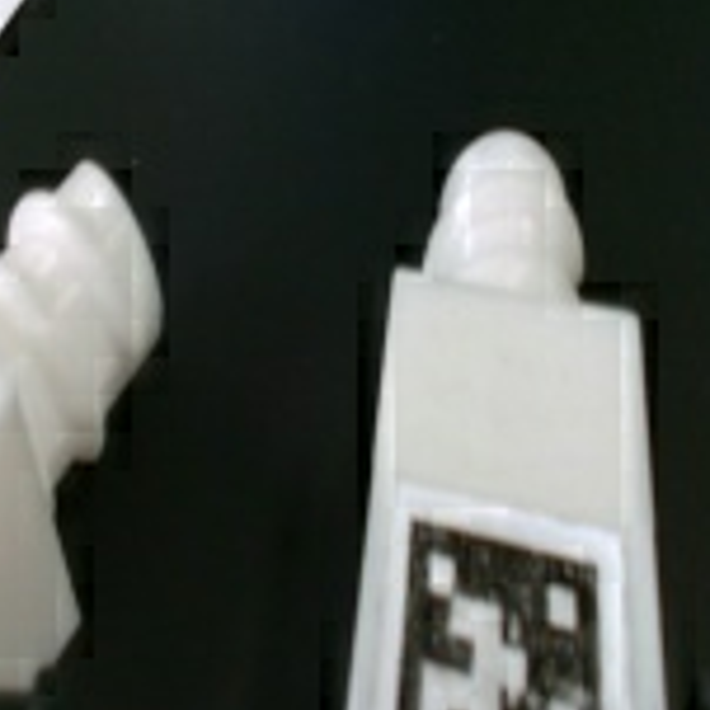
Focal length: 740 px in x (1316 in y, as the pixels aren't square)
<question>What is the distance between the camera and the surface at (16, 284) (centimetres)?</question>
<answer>Its depth is about 10.5 cm.</answer>
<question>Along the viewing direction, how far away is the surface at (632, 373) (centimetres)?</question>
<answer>I'd say 9.0 cm.</answer>
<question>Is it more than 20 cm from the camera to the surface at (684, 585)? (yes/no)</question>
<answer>No.</answer>
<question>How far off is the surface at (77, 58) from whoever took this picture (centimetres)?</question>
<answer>Estimated at 16.7 cm.</answer>
